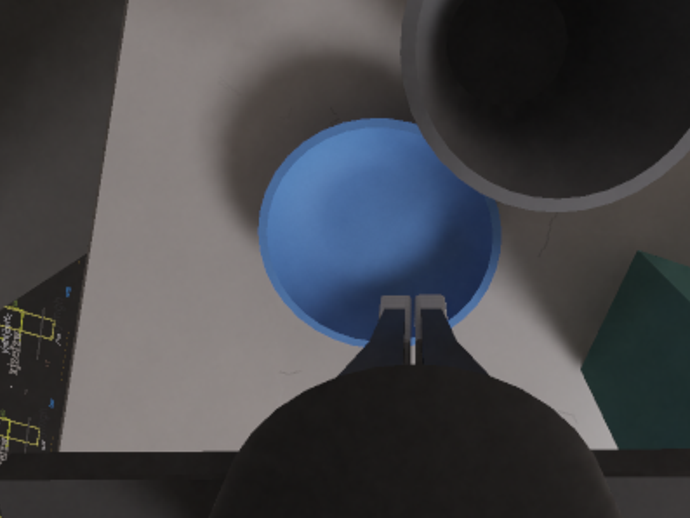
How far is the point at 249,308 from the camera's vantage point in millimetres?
244

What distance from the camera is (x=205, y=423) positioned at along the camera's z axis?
0.266m

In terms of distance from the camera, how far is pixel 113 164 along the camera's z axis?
22.9 centimetres

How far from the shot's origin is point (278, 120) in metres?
0.216
